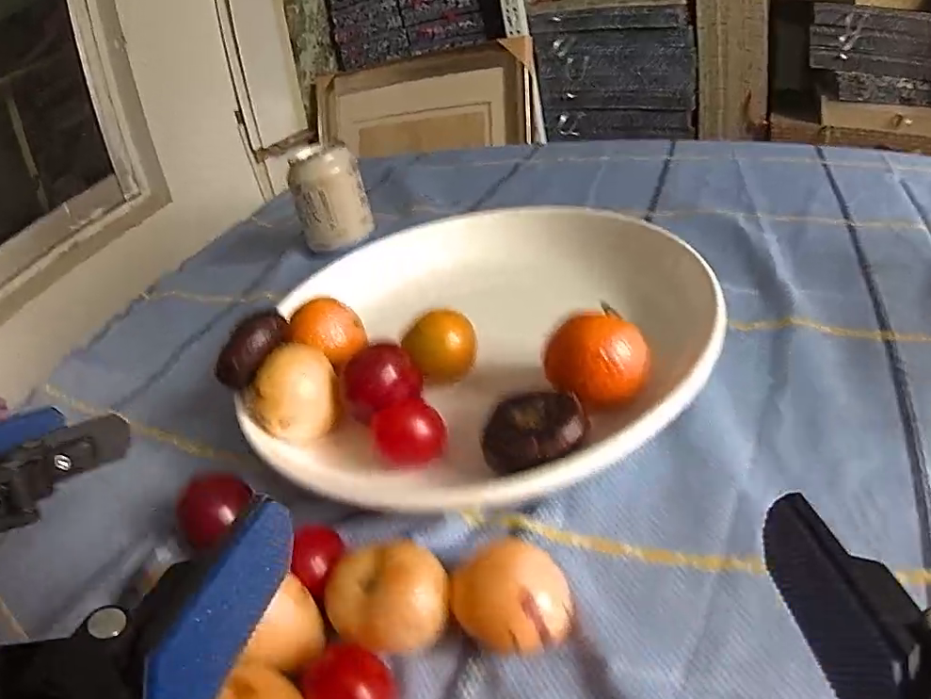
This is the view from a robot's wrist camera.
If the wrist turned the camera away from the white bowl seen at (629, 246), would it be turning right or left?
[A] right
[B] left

[B]

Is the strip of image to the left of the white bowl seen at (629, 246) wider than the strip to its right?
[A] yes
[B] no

[A]

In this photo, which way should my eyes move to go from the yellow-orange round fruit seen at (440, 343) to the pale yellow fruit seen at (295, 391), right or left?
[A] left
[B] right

[A]

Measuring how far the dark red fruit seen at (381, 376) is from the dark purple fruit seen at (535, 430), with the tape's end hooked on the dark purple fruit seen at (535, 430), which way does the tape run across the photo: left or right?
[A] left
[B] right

[A]

